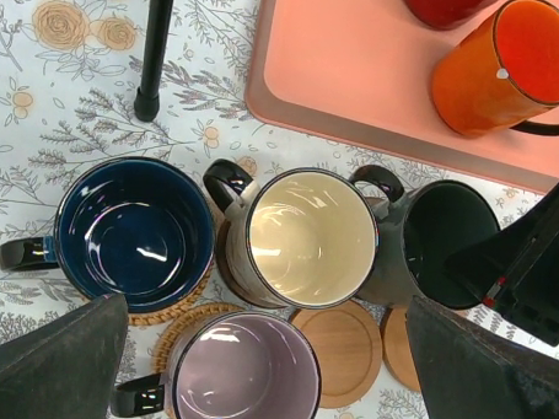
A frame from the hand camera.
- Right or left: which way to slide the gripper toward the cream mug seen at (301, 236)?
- My answer: right.
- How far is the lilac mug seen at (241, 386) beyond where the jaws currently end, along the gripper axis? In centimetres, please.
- 7 centimetres from the fingertips.
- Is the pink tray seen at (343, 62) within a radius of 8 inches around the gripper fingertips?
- No
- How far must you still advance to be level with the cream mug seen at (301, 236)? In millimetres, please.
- About 172 millimetres.
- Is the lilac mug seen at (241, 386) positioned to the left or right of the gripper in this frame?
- Left.
